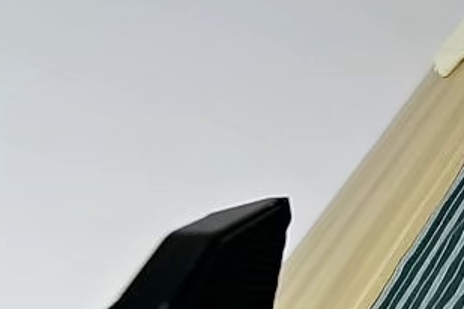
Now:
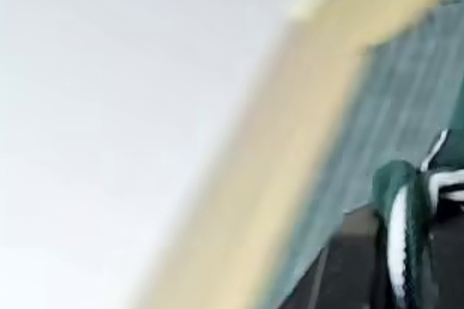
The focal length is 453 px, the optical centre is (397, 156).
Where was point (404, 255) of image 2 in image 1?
moved
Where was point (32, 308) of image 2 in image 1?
out of view
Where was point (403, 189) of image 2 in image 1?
moved
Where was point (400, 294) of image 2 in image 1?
moved
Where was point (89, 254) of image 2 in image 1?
hidden
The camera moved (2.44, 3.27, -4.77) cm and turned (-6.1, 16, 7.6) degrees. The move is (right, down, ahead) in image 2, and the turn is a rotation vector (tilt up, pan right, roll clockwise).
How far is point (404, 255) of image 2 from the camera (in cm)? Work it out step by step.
Match in image 1: it moved, so can't triangulate
Depth by eye ≈ 7.4 cm
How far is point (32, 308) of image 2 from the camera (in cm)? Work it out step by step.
Match in image 1: out of view, so can't triangulate
Depth by eye ≈ 56.1 cm
